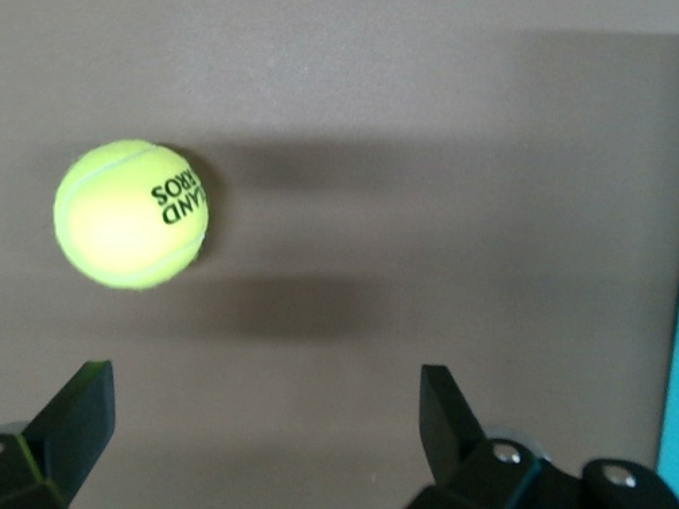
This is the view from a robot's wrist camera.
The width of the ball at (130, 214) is 6.2 centimetres.
